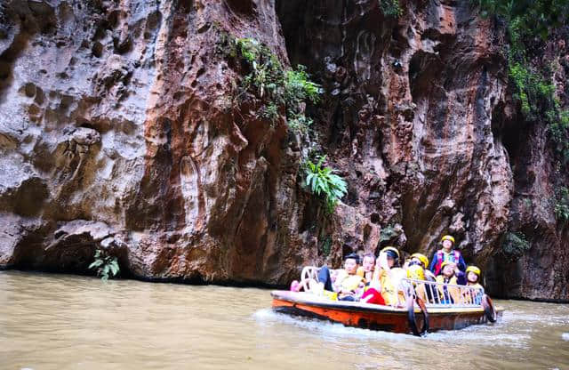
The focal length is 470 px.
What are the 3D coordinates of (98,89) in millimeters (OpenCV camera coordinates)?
(-4103, -2105, 10328)

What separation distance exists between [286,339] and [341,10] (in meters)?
13.7

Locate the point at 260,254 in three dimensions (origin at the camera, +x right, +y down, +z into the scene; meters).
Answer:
(-0.59, 1.75, 11.79)

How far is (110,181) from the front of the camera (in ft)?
33.2

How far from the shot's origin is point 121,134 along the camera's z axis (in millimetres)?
10273

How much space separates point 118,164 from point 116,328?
20.0 ft

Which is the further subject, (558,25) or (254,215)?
(254,215)

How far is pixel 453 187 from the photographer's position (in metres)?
18.4

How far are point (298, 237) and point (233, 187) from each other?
2.63 m

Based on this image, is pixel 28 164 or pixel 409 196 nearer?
pixel 28 164

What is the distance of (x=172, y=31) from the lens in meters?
10.7

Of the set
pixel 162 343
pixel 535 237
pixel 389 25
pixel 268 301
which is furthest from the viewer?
pixel 535 237

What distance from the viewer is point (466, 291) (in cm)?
927

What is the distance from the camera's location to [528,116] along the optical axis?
2108 cm

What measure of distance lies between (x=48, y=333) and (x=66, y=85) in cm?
732

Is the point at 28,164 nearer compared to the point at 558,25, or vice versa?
the point at 558,25

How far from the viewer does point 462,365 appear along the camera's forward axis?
15.7 feet

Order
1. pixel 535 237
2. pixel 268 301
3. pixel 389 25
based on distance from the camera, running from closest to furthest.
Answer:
pixel 268 301
pixel 389 25
pixel 535 237

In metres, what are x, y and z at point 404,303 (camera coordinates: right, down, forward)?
(1.74, 1.72, 6.81)

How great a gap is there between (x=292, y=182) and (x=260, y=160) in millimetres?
1219

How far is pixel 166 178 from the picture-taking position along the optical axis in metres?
10.4

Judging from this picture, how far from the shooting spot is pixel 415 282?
7227mm

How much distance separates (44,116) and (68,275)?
3338 millimetres
